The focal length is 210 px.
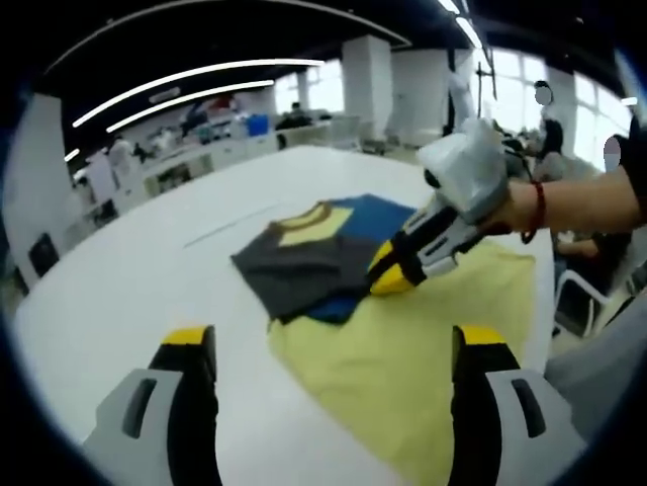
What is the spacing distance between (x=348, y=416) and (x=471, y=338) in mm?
125

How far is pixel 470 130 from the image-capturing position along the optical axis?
0.126m

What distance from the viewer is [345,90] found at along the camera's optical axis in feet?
13.077

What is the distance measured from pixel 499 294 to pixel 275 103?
21.789 feet

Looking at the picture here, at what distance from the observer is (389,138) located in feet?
10.701

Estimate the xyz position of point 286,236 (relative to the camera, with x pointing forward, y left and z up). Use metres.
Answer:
(0.361, 0.076, 0.002)

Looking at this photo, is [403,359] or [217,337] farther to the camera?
[217,337]

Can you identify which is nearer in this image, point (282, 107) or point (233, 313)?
point (233, 313)

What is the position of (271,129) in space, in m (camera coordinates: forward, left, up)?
(2.342, 0.736, 1.336)

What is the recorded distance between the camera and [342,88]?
4046mm

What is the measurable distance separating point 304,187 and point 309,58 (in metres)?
5.865

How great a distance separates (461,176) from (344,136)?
8.417 feet

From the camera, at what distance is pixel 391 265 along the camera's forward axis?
24.5cm

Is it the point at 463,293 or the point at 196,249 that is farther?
the point at 196,249

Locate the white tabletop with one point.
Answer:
(121,294)

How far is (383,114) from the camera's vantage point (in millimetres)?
3735

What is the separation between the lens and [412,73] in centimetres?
339.1

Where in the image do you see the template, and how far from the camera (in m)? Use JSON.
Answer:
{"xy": [425, 344], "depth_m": 0.184}

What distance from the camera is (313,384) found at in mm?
162
